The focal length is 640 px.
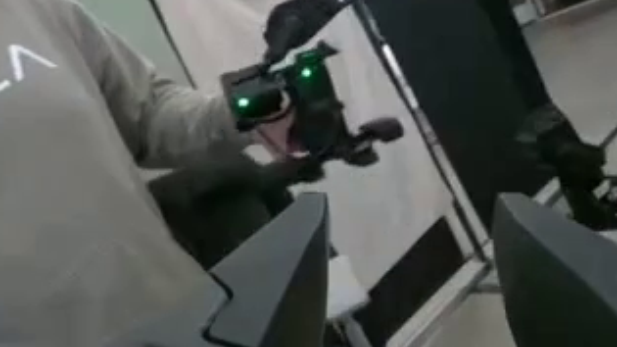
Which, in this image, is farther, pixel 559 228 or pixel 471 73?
pixel 471 73

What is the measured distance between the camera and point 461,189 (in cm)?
291.2

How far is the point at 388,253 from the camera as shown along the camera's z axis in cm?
256.7

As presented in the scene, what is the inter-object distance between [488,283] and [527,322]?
2.740 metres

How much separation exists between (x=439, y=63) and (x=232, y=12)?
1.116 metres

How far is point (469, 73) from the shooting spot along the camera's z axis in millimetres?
3065

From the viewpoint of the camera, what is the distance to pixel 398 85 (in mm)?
2833

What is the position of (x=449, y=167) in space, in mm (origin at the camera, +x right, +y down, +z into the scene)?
(655, -31, 2897)

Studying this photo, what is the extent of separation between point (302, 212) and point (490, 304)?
260.3cm

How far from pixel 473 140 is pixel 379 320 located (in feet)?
3.449

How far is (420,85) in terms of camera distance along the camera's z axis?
287.4 centimetres

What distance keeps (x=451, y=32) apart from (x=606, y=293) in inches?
122.51

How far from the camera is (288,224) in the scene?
0.297ft

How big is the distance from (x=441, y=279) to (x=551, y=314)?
2.724 meters

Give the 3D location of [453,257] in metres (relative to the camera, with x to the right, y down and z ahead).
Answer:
(0.642, 0.365, 2.796)

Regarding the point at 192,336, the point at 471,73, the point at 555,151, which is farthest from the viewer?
the point at 471,73

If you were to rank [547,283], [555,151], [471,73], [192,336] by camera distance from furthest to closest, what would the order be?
[471,73]
[555,151]
[547,283]
[192,336]

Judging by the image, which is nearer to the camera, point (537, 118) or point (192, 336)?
point (192, 336)

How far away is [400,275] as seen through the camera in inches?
101.23

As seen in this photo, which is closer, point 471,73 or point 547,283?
point 547,283

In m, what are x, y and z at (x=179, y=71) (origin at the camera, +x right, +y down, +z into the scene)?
(-0.432, -0.348, 2.150)

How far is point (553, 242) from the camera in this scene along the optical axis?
8.4 centimetres

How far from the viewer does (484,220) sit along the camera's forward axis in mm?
2968
